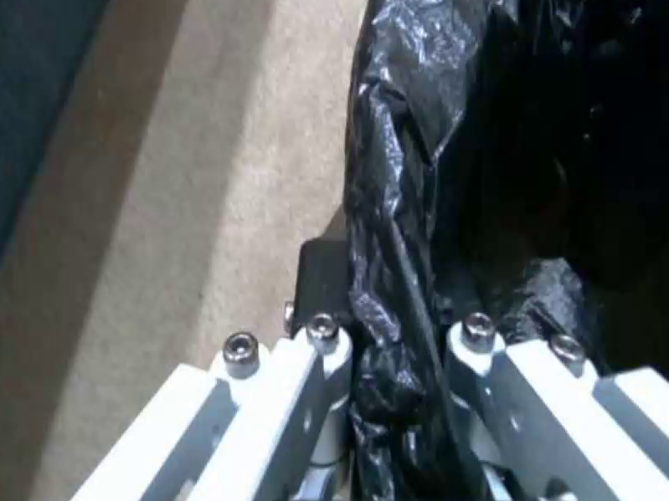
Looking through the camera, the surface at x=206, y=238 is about 18.7in away.
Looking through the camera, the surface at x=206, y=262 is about 18.3in away.
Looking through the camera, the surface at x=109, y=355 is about 17.9in away.
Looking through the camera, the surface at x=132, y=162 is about 20.1in away.
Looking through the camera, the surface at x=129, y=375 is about 17.4in away.
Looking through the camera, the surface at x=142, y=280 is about 18.6in away.
